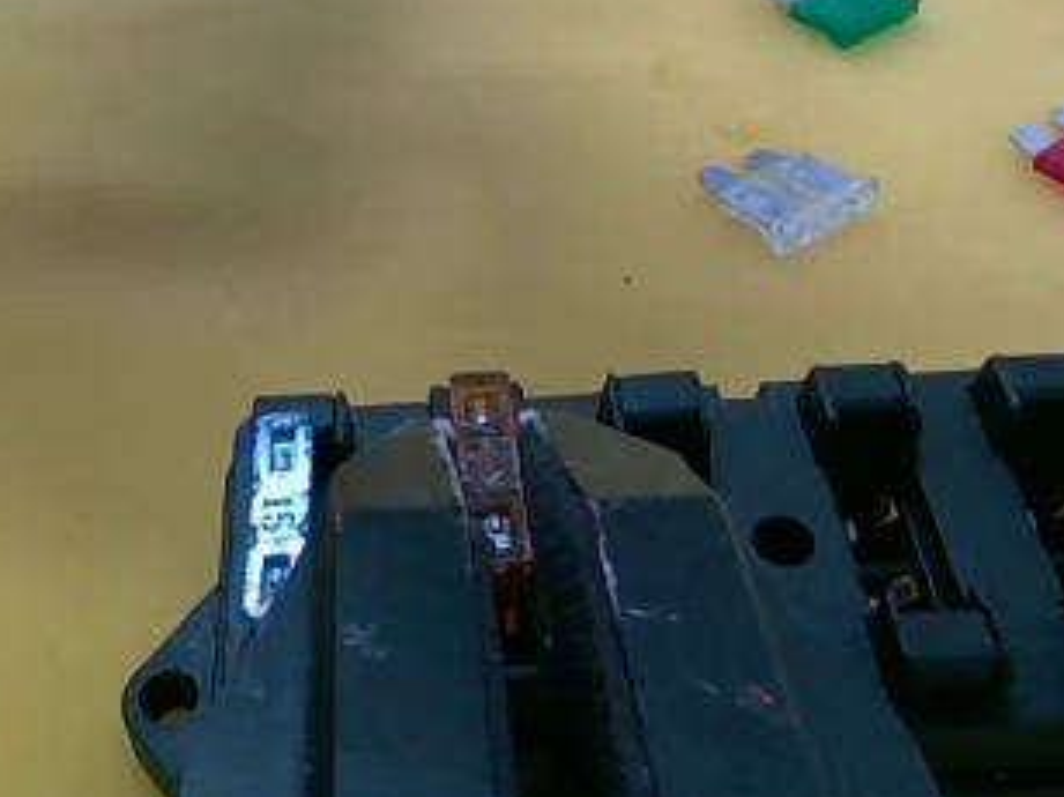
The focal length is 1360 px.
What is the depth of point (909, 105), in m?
0.214
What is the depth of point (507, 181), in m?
0.198
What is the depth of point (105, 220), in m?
0.188
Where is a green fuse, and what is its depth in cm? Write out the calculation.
Position in the image: (850, 8)
Opposite edges: (785, 10), (916, 10)
Size in the image = 916 - 785 = 131 px
Physical size ≈ 2.3 cm
Distance = focal length * physical size / size in the image = 1360 * 2.3 / 131 = 23.9 cm
